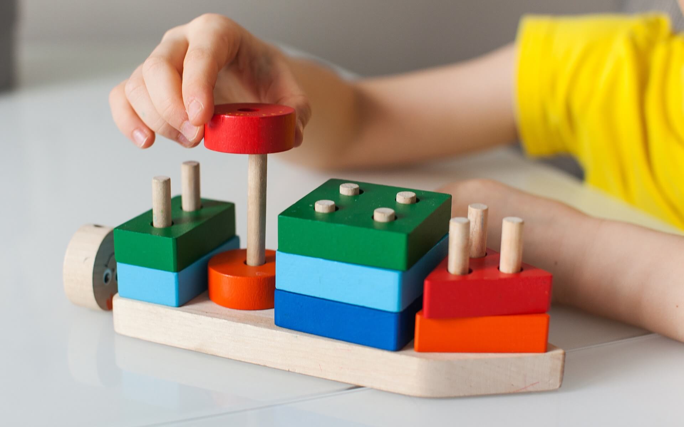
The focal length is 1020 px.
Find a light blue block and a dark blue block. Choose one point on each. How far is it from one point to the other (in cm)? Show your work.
Light blue block: at (356, 280), depth: about 42.3 cm
Dark blue block: at (346, 320), depth: about 43.0 cm
Gap in the image plane: about 1.8 cm
Depth gap = 43.0 - 42.3 = 0.7 cm
Distance = sqrt(gap in the image plane^2 + depth gap^2) = sqrt(1.8^2 + 0.7^2) = 1.9 cm
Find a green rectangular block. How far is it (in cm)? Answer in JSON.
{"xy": [361, 226], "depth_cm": 41.6}
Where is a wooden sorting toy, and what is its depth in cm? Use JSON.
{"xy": [331, 282], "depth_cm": 42.9}
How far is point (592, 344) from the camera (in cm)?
47.6
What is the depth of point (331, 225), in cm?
41.9
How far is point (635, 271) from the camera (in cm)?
49.3
